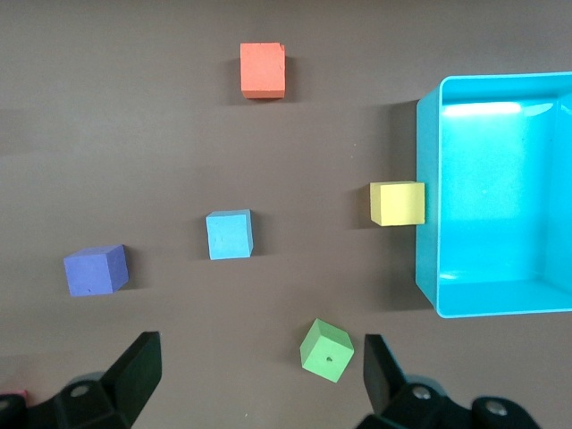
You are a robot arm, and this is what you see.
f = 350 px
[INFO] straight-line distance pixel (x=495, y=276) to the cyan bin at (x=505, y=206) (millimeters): 119
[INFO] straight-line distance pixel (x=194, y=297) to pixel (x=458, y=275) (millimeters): 438
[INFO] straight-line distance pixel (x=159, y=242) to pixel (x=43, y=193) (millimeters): 194
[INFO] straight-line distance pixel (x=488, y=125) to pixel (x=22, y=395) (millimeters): 871
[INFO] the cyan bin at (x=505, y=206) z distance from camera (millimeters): 556
